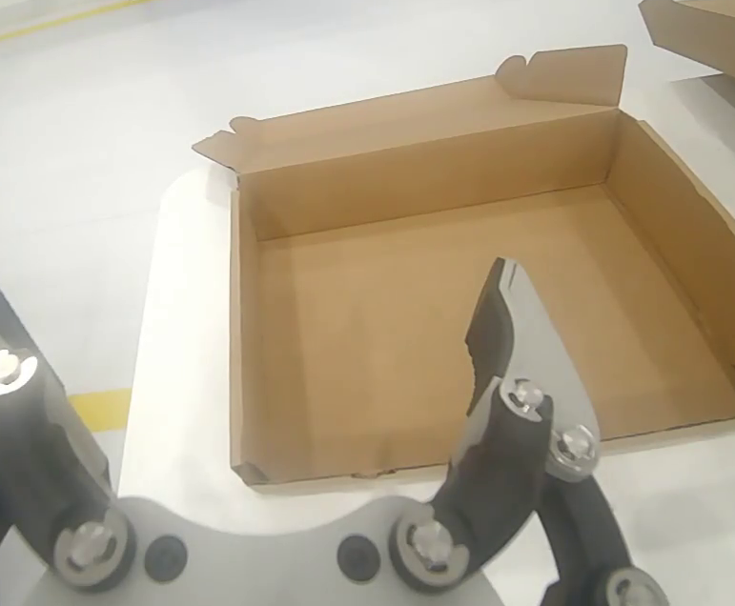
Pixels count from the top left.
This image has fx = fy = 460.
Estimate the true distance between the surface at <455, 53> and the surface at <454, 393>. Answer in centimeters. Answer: ~181.1 cm
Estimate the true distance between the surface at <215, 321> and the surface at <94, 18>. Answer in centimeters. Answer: ~300.6 cm
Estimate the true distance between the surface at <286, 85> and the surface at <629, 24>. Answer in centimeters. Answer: ~134.0 cm
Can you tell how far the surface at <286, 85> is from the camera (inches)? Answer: ~69.3 in
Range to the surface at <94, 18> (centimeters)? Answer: ~230.0 cm
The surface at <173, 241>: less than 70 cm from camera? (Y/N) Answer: Y
